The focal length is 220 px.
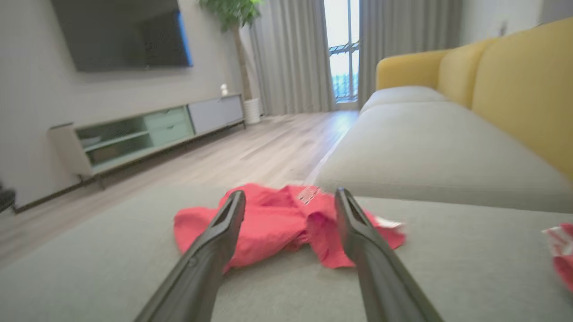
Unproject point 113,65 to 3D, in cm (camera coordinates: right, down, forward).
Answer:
(-148.6, -97.1, 183.0)

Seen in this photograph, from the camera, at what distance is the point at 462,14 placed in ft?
8.248

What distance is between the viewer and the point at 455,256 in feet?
0.776

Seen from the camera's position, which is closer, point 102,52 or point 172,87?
point 102,52

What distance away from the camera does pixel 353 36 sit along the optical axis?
10.558ft

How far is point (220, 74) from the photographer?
3.103 m

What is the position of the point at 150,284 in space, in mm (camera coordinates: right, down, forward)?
(-163, 127, 259)

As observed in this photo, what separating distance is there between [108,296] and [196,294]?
28.9 cm

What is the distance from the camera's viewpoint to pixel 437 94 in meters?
1.586

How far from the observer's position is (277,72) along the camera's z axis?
3725mm

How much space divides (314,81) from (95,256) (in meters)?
3.733

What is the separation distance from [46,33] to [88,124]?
71.2 centimetres

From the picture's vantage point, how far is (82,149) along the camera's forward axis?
151.2 cm

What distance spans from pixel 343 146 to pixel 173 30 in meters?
2.577

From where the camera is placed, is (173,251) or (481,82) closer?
(173,251)

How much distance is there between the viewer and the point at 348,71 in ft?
11.293

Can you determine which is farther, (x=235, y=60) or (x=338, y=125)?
(x=235, y=60)

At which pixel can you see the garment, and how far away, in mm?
[269,224], 266 mm
